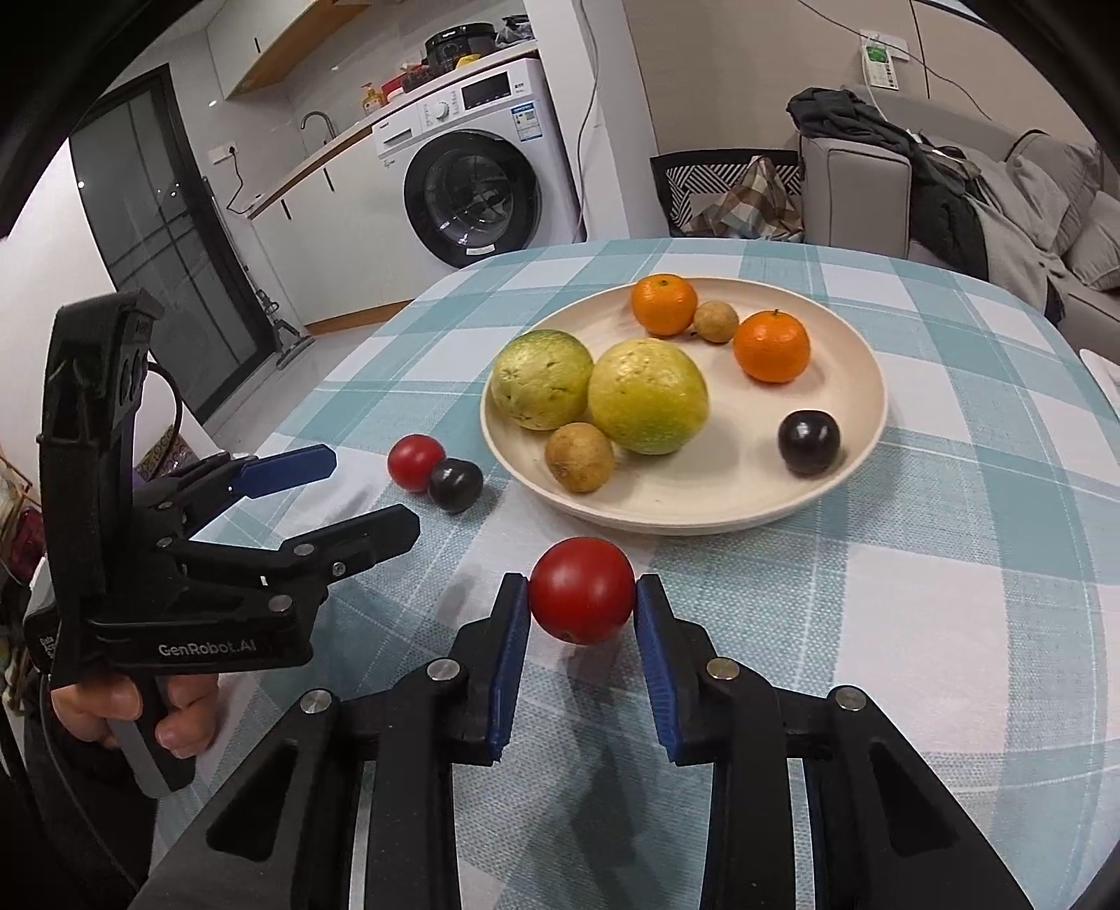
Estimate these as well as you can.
estimated width of the green-yellow fruit near [647, 393] (centimeters)	4.7
d(the green-yellow fruit near [647, 393], the plate near [729, 481]) (centimeters)	5.0
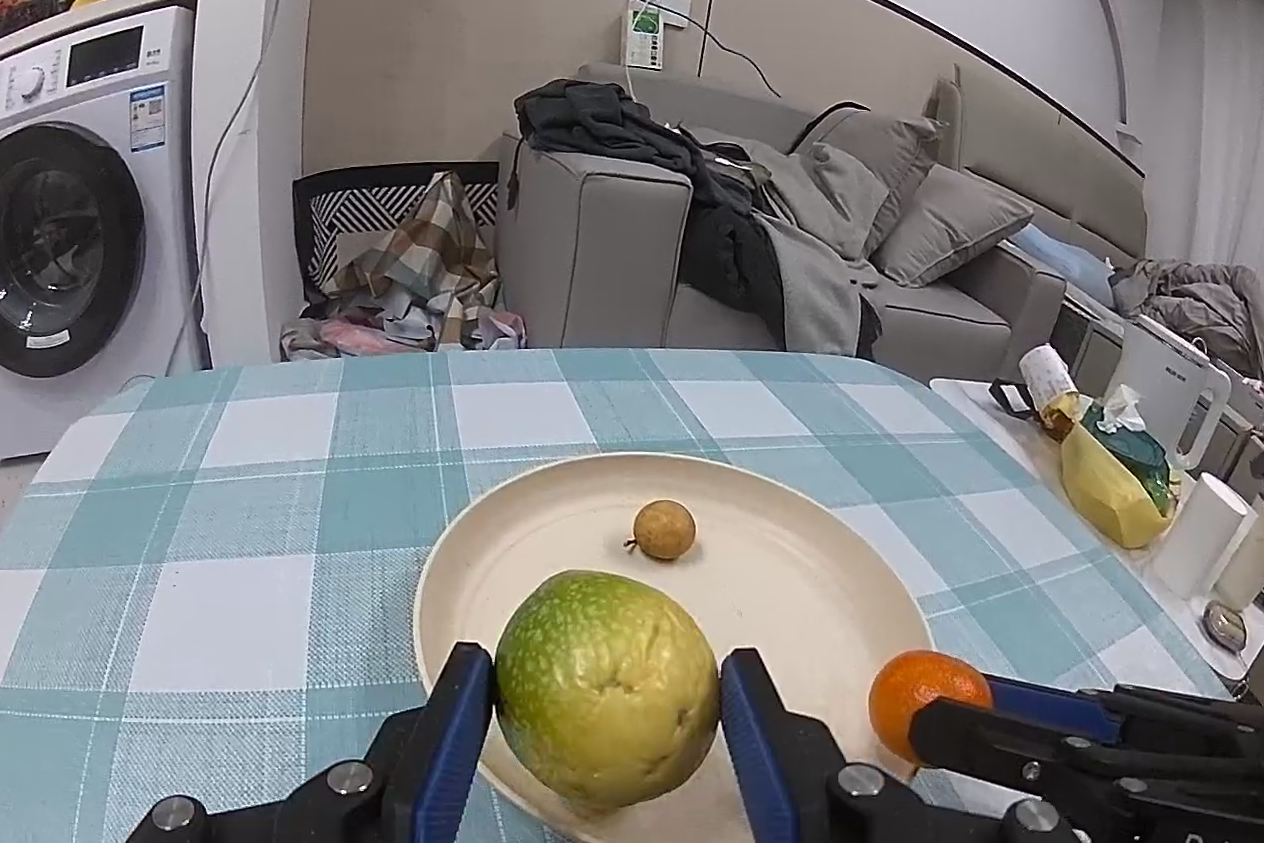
estimated width of the small tan round fruit near [663, 530] (centimeters)	2.7
d(the small tan round fruit near [663, 530], the round cream plate near [774, 575]) (centimeters)	5.7
